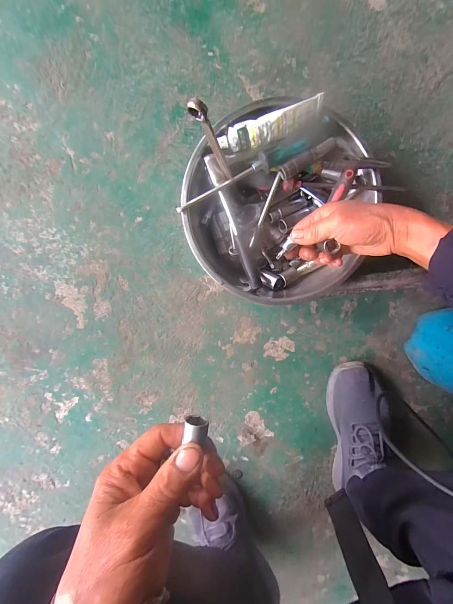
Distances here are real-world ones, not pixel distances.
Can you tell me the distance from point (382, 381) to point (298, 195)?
36.3 cm

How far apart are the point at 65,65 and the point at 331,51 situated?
0.409 meters

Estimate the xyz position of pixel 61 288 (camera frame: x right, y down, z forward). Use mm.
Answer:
(-279, -22, 457)

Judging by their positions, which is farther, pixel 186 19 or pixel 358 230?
pixel 186 19

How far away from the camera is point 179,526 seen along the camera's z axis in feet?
1.732

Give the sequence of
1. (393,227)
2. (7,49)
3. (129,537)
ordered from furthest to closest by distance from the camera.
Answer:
(7,49)
(393,227)
(129,537)

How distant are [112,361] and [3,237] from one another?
0.268m

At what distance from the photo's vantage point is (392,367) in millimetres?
491

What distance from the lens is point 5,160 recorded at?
426 millimetres

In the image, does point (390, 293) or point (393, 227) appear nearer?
point (393, 227)

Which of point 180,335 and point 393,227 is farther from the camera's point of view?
point 180,335

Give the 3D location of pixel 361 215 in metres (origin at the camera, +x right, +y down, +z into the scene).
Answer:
(0.139, -0.089, 0.280)

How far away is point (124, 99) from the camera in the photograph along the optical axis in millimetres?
424

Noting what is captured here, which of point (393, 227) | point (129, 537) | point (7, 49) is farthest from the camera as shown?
point (7, 49)

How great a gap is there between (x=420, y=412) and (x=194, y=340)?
44.4 cm

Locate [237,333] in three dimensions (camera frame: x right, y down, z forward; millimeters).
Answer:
(20, 55, 474)

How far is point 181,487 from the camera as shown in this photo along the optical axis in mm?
169

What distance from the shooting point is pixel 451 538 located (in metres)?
0.228

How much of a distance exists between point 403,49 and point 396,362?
505 millimetres

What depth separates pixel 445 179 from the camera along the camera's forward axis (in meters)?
0.444

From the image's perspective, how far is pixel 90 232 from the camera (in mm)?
445

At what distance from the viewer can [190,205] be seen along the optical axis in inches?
14.55

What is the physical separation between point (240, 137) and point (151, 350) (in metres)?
0.360
